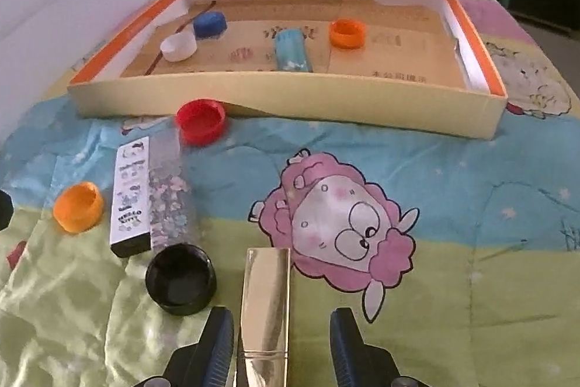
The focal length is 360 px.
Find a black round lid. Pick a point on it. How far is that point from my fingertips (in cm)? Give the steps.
Where the fingertips would meet: at (287, 322), depth ≈ 12.9 cm
Black round lid: at (179, 278), depth ≈ 14.8 cm
Forward = object depth − fingertip depth = 14.8 − 12.9 = 1.9 cm
Right of the fingertips ≈ -4.6 cm
Down from the fingertips ≈ -1.3 cm
Distance = √(forward² + right² + down²) = √(1.9² + (-4.6)² + (-1.3)²) = 5.1 cm
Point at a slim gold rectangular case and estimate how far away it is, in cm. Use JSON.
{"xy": [266, 286], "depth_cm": 13.4}
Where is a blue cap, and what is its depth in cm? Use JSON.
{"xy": [208, 25], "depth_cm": 27.8}
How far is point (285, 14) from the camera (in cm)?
31.1
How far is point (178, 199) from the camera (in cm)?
16.3
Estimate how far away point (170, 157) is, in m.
0.18
